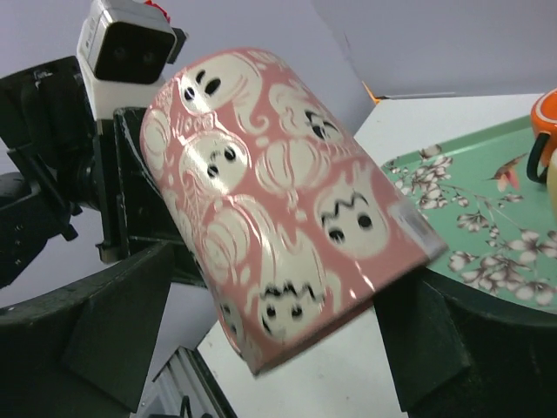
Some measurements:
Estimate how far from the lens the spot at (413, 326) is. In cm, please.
10.0cm
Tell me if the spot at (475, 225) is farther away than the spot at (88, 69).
Yes
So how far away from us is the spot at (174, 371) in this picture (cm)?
70.5cm
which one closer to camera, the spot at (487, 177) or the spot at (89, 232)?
The spot at (487, 177)
